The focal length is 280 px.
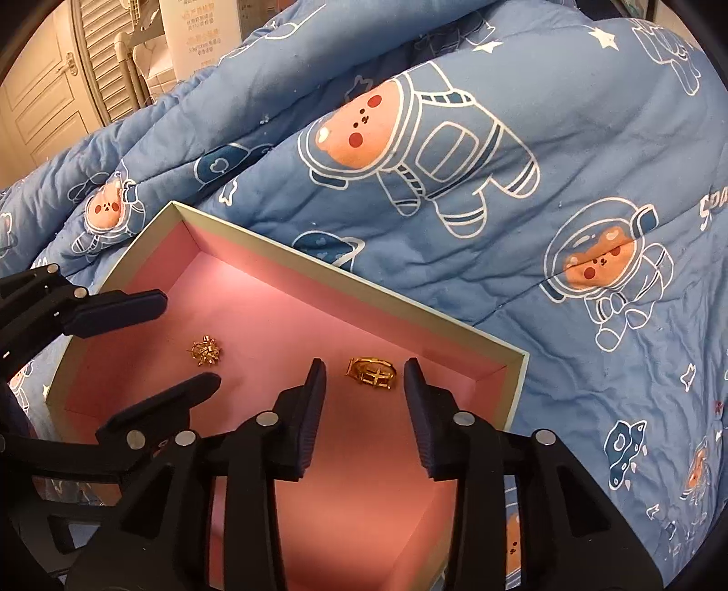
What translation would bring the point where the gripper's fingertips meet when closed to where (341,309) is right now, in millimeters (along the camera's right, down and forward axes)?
(-12, -28, 8)

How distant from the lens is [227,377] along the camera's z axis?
13.3 centimetres

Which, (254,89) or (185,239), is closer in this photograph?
(254,89)

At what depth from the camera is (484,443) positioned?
6.4 centimetres

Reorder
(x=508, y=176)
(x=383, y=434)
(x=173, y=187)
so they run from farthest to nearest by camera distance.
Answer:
(x=173, y=187)
(x=383, y=434)
(x=508, y=176)

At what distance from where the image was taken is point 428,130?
0.10m

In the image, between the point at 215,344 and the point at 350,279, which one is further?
the point at 215,344

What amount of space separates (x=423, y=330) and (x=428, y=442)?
0.173ft

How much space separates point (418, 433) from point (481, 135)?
112 millimetres

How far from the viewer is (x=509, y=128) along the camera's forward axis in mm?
84

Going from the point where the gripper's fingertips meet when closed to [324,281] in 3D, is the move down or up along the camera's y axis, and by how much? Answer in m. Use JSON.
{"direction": "up", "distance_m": 0.042}

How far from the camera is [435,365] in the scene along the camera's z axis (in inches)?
5.52

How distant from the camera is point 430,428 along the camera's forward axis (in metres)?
0.08

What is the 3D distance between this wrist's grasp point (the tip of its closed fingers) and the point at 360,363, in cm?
0.9

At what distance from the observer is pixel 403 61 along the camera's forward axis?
14.7 centimetres

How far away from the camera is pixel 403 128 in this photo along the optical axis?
101 millimetres

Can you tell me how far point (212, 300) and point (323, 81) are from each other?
14.8 cm

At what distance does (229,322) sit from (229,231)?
0.05 meters

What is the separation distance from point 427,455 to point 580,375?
13.0 cm

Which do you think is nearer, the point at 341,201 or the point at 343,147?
the point at 343,147

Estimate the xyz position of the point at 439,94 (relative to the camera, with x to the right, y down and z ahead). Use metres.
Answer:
(0.030, -0.080, 0.089)

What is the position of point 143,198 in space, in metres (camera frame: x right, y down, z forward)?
(-0.151, -0.065, 0.140)

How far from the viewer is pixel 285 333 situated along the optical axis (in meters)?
0.15

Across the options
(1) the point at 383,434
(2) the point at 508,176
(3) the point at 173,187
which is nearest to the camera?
(2) the point at 508,176

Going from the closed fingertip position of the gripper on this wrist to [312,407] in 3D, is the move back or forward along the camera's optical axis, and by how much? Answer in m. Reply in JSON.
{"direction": "back", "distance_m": 0.041}

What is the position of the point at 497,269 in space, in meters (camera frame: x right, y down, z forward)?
(0.070, -0.013, 0.135)

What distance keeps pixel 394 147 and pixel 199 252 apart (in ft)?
0.48
